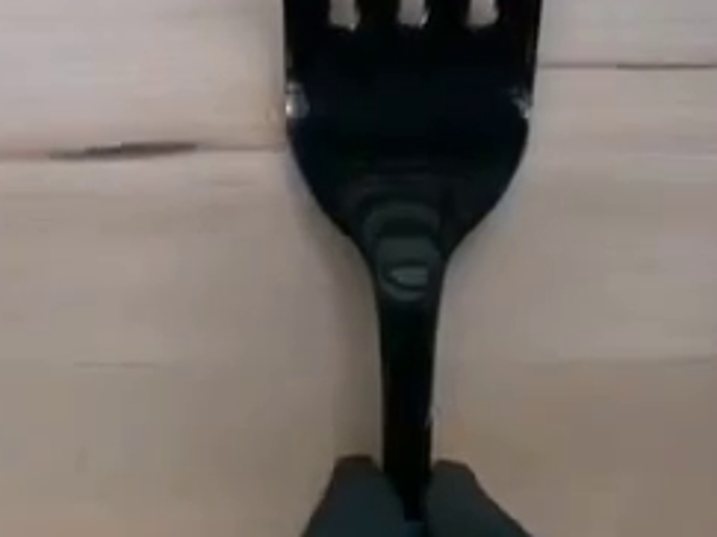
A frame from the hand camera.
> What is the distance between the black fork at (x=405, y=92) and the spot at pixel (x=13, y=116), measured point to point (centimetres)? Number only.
4.3
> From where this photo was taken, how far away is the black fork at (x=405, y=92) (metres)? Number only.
0.101
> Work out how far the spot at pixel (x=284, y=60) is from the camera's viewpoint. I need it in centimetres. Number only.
10.4
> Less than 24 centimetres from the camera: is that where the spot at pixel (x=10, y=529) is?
yes
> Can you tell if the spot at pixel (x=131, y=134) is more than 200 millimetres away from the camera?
no
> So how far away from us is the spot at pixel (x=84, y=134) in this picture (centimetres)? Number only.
10.5
